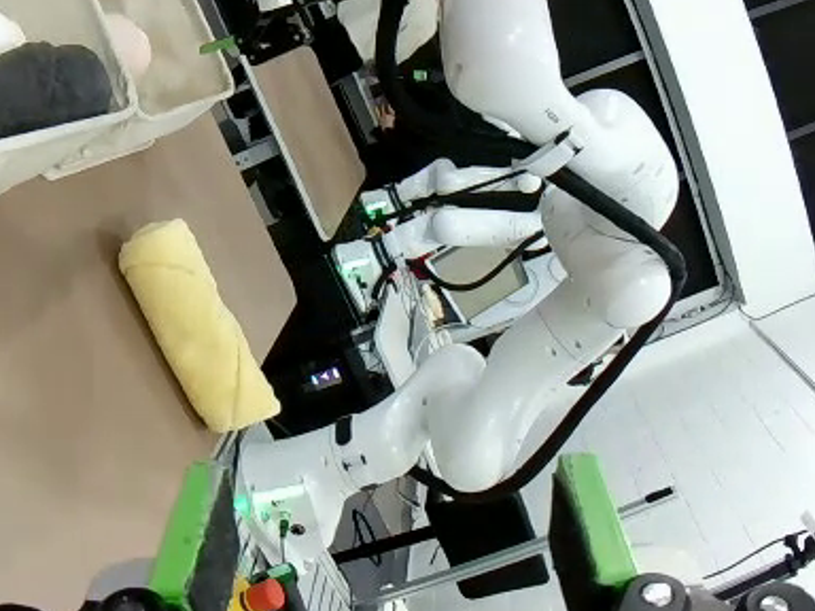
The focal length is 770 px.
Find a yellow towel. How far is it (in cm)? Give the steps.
Location: (170, 281)
Opposite edges: (144, 227), (245, 426)
Size in pixels = sqrt((245 - 144)^2 + (426 - 227)^2) = 223 px
Physical size: about 21.4 cm
Distance = focal length * physical size / size in pixels = 770 * 21.4 / 223 = 73.9 cm
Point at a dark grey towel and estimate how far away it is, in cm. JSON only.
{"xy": [35, 88], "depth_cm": 46.2}
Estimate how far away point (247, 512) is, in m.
1.05
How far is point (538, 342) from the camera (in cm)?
93.6
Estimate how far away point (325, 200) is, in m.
2.10
